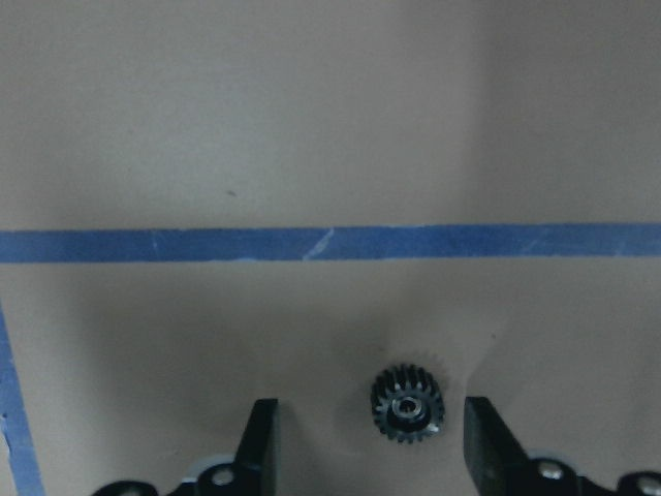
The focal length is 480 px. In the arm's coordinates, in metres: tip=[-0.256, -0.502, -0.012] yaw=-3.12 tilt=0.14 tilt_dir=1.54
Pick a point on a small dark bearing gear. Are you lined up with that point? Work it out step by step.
Small dark bearing gear: pixel (407, 400)
Spot straight below the gripper: (370, 421)
Gap right in the image: about 0.011 m
Gap up in the image: about 0.014 m
Image right, in the arm's axes = (cos(yaw), sin(yaw)) = (cos(-3.12), sin(-3.12)) = (-1.000, -0.022)
Image up, in the arm's axes = (-sin(yaw), cos(yaw)) = (0.022, -1.000)
Move = gap right * image right + gap up * image up = 0.011 * (-1.000, -0.022) + 0.014 * (0.022, -1.000) = (-0.011, -0.014) m
Target = tip + move = (-0.256, -0.502) + (-0.011, -0.014) = (-0.267, -0.516) m
Length of the move = sqrt((-0.011)^2 + (-0.014)^2) = 0.018 m
Lined up (within 0.02 m)? 0.018 < 0.02, so yes
